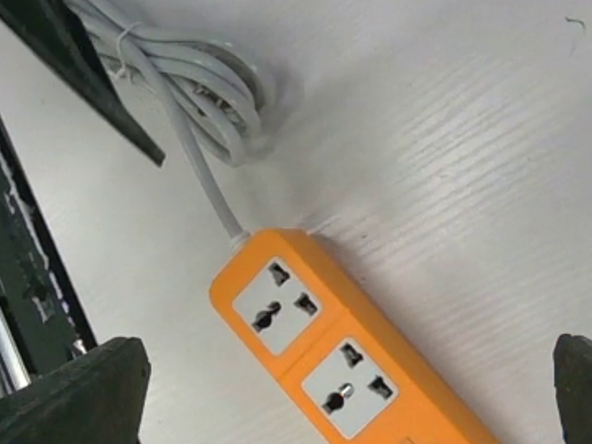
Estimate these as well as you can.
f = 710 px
[request] What's the distance to the point at column 333, row 323 from the camera position, in centimetres? Round it. Number only.
[reply] 31
[request] I want to know how far the point at column 275, row 354 is from the camera. In centimetres, please. Round it. Number only.
[reply] 32
[request] Depth of the point at column 245, row 273 from the viewer, in centimetres? Round it. Number only.
[reply] 33
[request] Is the separation between the point at column 587, row 268 and the camera under 68 cm?
[reply] yes
[request] In this picture, how far from the camera is the point at column 461, row 64, in centimetres? Round it. Number only.
[reply] 33
[request] Estimate depth: the point at column 262, row 63. In centimetres, please. Round it. Number only.
[reply] 35
[request] How far off is the point at column 323, row 275 from whoever took this picture, in centimetres? Round it. Number only.
[reply] 32
